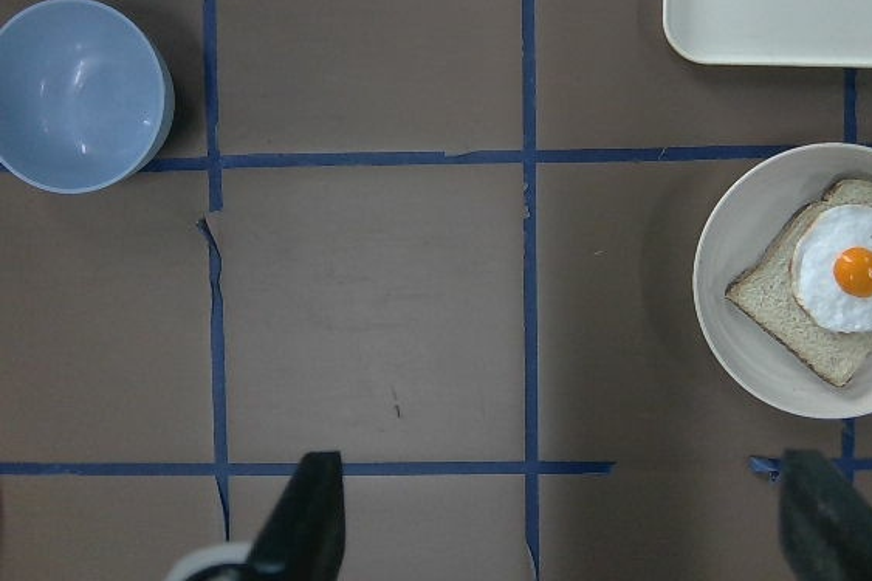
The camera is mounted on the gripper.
(1) Spatially speaking, is the bread on the right-hand side of the gripper?
[A] Yes [B] No
Solution: A
(2) If the bread at [762, 290] had to go to where the egg-topped slice at [855, 264] is, what would the move be in the camera's left/right, up/down and forward/back directions?
[A] left: 2.4 inches, then up: 0.8 inches, then back: 0.6 inches [B] right: 2.4 inches, then up: 0.8 inches, then back: 0.6 inches [C] right: 2.4 inches, then down: 0.8 inches, then back: 0.6 inches [D] left: 2.4 inches, then down: 0.8 inches, then back: 0.6 inches
Solution: B
